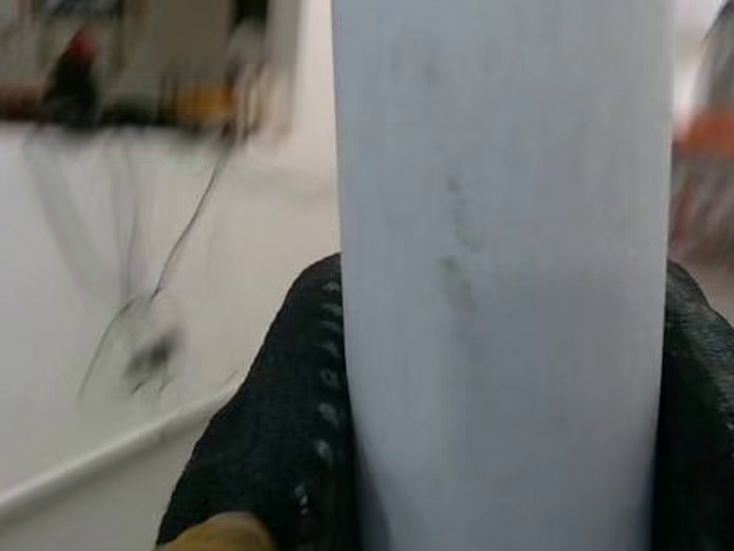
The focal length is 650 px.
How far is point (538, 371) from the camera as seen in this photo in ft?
0.191

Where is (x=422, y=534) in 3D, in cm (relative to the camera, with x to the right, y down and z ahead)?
(0.6, 2.5, 6.5)

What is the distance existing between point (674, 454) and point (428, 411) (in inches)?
1.04

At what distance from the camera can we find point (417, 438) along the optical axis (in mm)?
63

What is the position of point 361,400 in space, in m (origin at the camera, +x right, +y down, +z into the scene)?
(0.000, 0.012, 0.066)

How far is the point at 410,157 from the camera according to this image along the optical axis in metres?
0.058

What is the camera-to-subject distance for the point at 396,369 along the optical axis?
0.063 metres

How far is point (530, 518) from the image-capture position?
0.062 metres

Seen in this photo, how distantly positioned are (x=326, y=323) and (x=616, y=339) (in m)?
0.030

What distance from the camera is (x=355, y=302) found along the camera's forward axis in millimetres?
65

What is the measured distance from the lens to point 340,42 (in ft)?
0.204

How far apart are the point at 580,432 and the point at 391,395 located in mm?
18

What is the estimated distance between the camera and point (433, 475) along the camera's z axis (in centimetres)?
6.4

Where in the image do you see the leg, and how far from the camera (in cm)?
(498, 181), 5.5 cm
